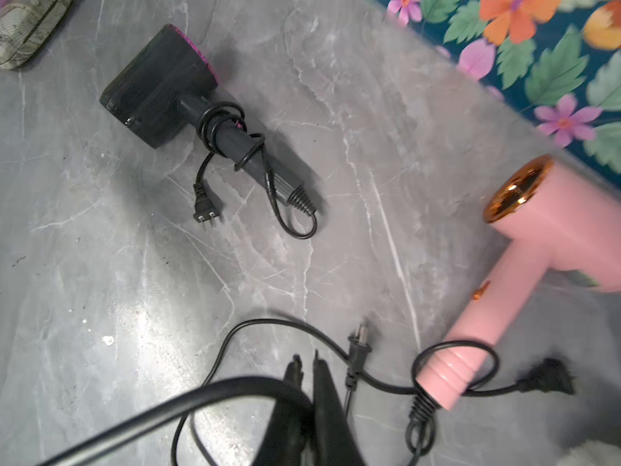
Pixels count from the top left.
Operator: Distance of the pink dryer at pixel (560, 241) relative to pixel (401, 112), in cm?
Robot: 20.6 cm
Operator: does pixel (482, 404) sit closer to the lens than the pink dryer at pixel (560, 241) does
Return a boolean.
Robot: false
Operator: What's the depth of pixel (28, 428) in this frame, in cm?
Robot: 26.9 cm
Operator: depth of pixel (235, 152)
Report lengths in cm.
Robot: 28.1 cm
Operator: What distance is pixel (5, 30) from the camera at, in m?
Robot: 0.324 m
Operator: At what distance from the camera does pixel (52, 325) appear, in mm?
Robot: 289 mm
